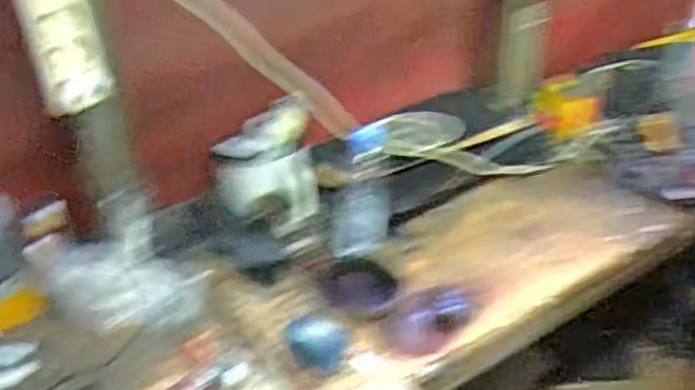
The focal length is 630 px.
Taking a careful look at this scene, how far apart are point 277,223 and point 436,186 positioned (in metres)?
0.32

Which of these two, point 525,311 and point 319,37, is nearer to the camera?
point 525,311

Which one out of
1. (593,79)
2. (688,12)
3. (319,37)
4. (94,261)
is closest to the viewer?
(94,261)

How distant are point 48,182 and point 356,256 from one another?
53.9cm

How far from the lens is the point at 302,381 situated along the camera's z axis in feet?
2.85

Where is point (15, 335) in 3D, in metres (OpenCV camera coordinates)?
(-0.517, 0.219, 0.952)

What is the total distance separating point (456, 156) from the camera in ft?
4.11

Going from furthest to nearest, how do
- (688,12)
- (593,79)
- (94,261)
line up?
(688,12)
(593,79)
(94,261)

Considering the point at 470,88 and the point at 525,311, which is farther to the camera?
the point at 470,88

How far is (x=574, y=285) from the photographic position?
110.5 centimetres

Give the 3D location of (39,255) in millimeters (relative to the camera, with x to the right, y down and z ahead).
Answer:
(-493, 98, 977)

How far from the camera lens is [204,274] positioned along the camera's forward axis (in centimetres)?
107.7

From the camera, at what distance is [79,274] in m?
1.00

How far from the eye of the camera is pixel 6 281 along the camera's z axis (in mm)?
974

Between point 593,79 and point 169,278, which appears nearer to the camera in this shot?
point 169,278

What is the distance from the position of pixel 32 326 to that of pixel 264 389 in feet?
1.31

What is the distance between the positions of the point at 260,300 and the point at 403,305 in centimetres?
23.6

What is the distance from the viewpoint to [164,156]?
1.16 m

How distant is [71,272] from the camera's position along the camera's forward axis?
0.99 m

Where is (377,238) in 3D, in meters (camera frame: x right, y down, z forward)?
(0.052, 0.077, 1.141)

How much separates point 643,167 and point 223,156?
0.89 m

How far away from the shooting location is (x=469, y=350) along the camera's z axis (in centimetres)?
99.2

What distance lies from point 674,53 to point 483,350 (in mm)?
1115
